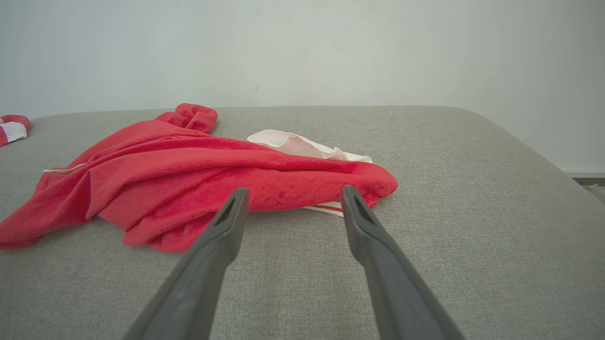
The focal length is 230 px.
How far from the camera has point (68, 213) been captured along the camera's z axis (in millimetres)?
211

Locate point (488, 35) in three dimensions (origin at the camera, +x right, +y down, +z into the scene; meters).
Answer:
(0.447, -0.371, 0.541)

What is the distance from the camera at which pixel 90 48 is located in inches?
22.92

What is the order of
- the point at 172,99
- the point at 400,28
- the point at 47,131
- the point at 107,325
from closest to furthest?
the point at 107,325, the point at 47,131, the point at 400,28, the point at 172,99

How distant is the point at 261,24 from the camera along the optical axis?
547 millimetres

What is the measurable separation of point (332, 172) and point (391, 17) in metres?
0.517

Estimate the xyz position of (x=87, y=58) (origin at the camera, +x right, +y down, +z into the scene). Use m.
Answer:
(-0.587, -0.351, 0.596)

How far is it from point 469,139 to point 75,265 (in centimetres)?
50.7

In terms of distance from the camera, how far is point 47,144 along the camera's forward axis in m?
0.355

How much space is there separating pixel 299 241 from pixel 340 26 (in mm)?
554

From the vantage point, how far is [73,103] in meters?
0.668

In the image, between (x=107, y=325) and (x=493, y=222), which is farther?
(x=493, y=222)

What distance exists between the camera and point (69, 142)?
35.6cm

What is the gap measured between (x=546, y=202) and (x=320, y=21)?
55.3 cm

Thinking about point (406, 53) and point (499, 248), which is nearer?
point (499, 248)

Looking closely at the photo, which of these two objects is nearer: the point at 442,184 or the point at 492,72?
the point at 442,184

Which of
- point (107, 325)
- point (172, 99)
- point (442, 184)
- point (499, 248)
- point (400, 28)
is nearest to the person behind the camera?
point (107, 325)

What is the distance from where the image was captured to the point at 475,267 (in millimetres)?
192

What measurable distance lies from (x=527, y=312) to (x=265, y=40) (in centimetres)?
66.3

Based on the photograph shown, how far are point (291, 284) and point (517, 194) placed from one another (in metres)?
0.268

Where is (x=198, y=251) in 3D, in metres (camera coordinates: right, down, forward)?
(-0.035, 0.021, 0.077)

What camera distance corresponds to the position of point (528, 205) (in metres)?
0.242

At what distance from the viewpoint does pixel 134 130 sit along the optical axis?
281 millimetres
